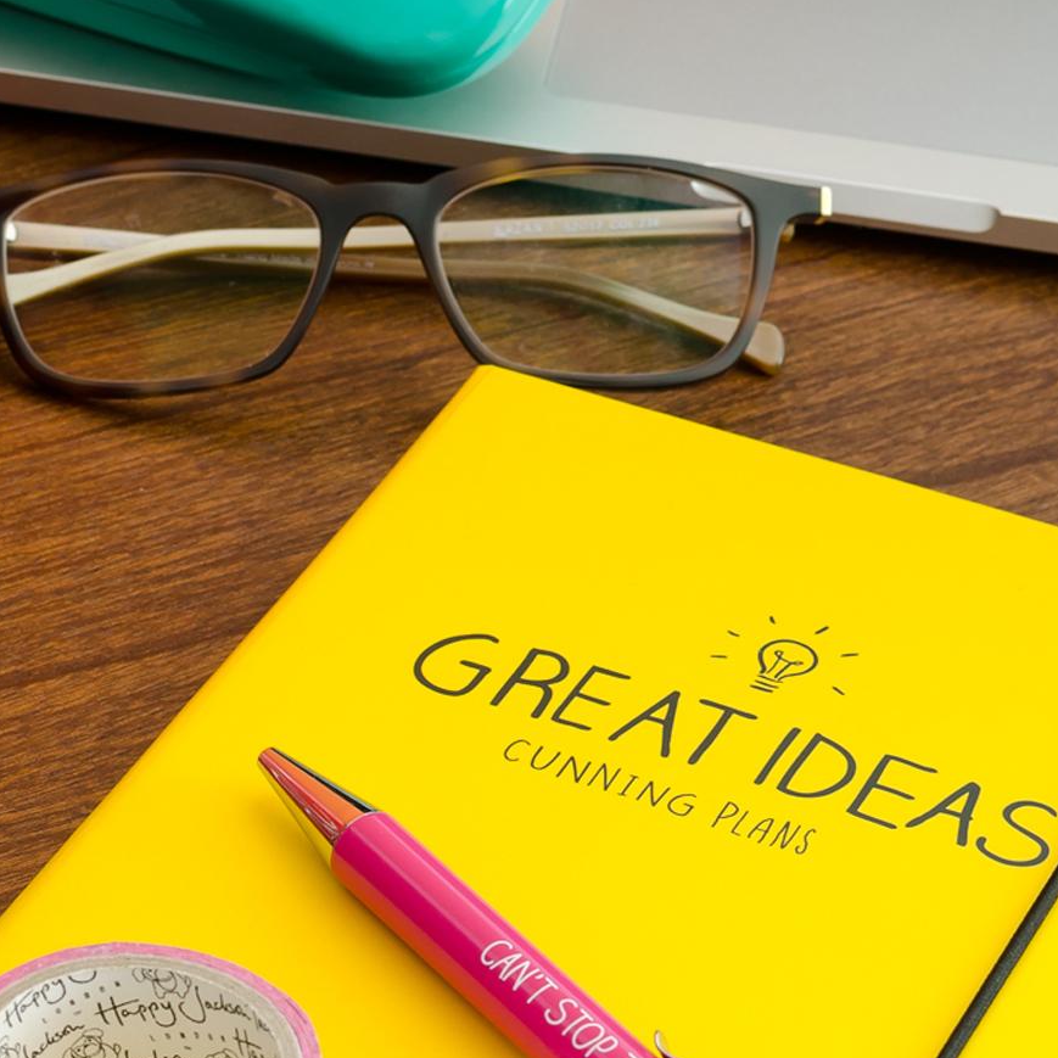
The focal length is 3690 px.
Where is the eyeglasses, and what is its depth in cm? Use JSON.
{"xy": [452, 230], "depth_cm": 61.5}
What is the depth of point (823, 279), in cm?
62.5
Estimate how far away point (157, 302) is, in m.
0.621
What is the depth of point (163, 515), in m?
0.581
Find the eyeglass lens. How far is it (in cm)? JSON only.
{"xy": [158, 273], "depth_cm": 62.5}
